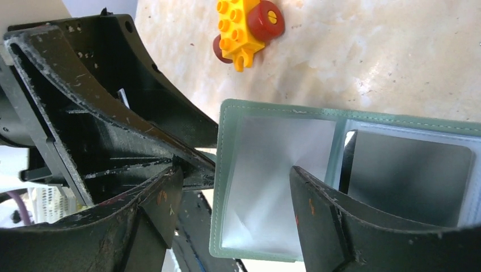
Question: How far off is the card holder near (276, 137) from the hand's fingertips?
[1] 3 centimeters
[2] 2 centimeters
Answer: 1

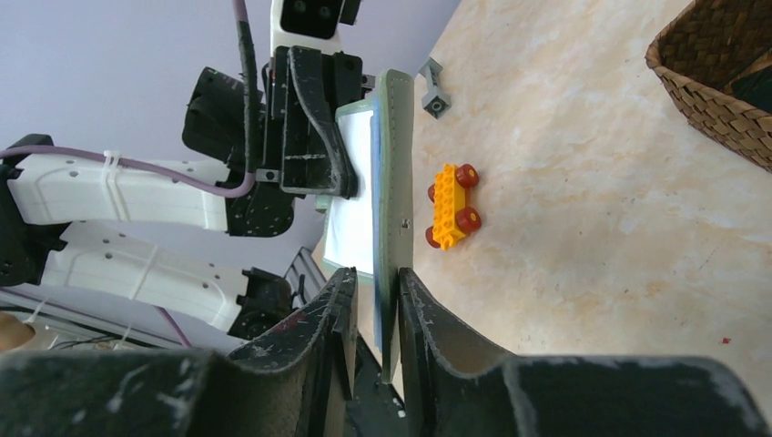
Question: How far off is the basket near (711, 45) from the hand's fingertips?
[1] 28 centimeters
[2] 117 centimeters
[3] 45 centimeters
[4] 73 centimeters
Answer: 1

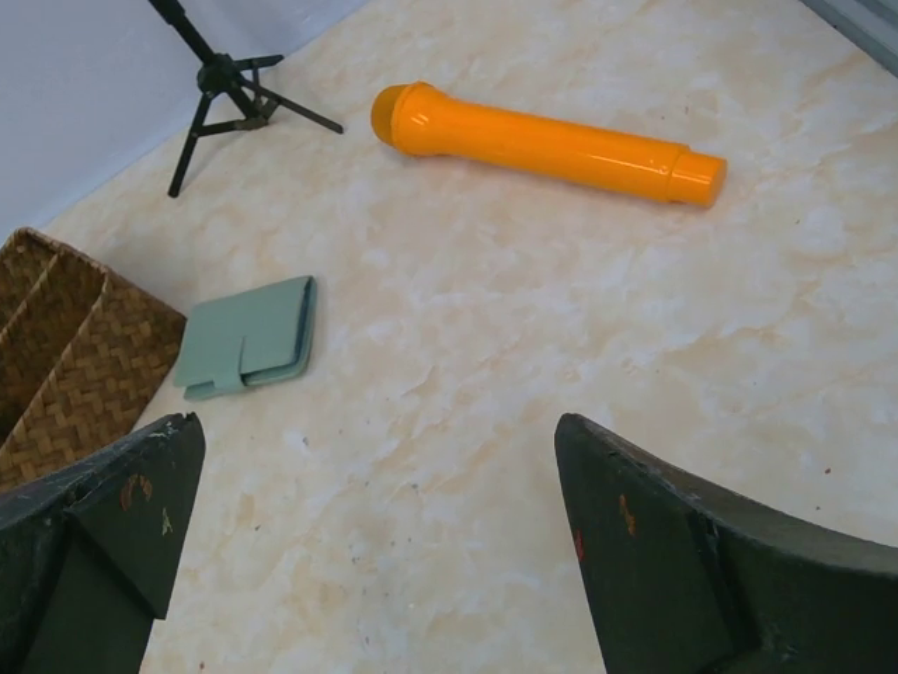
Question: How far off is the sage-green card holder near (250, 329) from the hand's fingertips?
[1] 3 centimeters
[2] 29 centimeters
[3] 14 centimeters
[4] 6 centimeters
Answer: 2

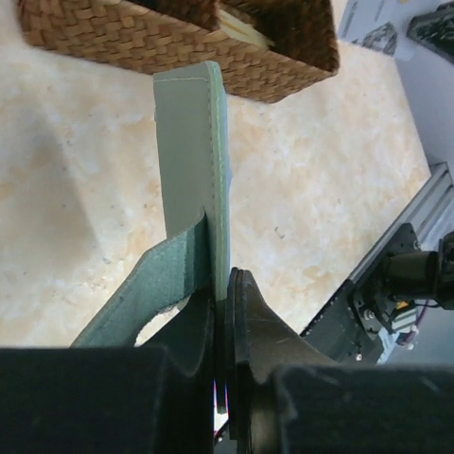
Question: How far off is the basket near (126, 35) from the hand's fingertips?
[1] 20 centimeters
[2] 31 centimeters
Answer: 1

